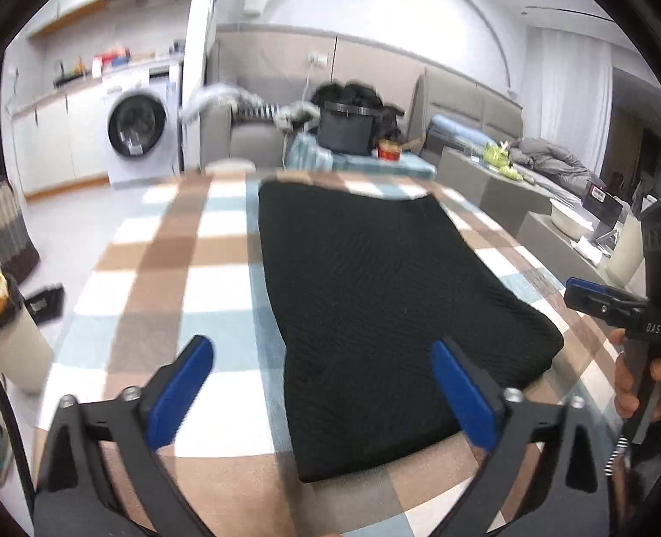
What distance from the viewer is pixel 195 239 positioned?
0.341 meters

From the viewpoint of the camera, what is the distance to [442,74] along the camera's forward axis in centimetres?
242.5

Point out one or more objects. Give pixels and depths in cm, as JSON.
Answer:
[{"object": "dark basket", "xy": [344, 131], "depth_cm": 112.8}, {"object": "checked tablecloth", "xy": [165, 258], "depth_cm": 29.9}, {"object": "red tin", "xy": [390, 152], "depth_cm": 123.5}, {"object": "black knitted garment", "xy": [373, 310], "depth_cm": 27.0}, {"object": "washing machine", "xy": [137, 135], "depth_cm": 151.0}]

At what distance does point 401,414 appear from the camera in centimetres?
18.3

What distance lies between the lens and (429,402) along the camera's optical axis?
0.192 metres

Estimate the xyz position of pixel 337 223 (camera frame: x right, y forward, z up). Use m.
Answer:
(0.010, 0.379, 0.065)

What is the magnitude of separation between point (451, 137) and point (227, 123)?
2257 millimetres

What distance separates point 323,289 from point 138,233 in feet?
0.999

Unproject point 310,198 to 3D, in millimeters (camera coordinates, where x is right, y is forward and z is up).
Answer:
(-32, 431, 115)

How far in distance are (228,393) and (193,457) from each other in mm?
63

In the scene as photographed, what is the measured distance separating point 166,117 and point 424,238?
200.9 centimetres

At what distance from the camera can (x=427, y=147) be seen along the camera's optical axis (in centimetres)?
275.2

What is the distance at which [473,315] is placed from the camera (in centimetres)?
28.7

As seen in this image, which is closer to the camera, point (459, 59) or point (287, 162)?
point (287, 162)

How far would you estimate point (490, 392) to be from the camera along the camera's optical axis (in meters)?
0.074

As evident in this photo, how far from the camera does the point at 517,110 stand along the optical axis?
2868 millimetres

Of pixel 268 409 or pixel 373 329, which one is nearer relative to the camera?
pixel 268 409

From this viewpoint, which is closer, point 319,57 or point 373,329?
point 373,329
